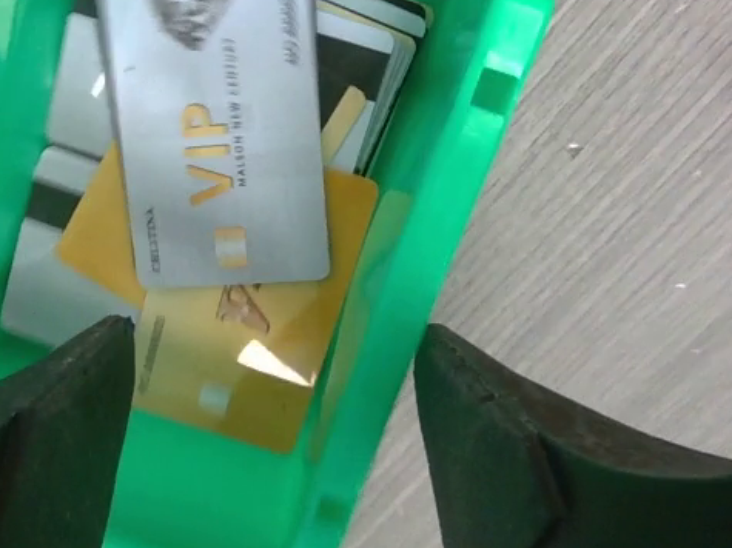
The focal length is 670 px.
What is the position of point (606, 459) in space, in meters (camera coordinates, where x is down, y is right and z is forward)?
(0.020, 0.025, 0.075)

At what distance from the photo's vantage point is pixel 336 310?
17.8 cm

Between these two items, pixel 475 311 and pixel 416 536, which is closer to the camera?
pixel 475 311

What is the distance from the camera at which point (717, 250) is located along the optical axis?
20.1 centimetres

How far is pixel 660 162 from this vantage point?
0.636 feet

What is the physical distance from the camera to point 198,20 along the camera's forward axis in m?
0.16

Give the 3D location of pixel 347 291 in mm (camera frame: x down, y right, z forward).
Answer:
(5, -5, 173)

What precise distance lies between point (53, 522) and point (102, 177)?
0.336 ft

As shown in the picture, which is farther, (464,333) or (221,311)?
(464,333)

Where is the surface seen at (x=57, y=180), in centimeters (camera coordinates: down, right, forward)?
(-2.5, -8.4, 17.3)

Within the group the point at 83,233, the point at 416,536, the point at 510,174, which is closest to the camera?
the point at 83,233

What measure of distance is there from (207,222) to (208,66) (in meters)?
0.04

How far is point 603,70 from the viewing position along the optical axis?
0.19 m

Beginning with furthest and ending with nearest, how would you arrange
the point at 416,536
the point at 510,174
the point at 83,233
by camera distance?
the point at 416,536, the point at 510,174, the point at 83,233

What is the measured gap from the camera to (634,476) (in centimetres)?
6.3

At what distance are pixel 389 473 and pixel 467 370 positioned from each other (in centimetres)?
11.8

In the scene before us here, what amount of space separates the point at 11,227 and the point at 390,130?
10.7 centimetres

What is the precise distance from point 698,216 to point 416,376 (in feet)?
0.34

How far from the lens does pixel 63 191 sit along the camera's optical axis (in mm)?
174

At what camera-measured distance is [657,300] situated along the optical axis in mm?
204

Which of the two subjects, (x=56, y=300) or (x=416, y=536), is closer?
(x=56, y=300)

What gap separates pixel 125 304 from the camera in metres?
0.18

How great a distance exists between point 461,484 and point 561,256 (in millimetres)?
102
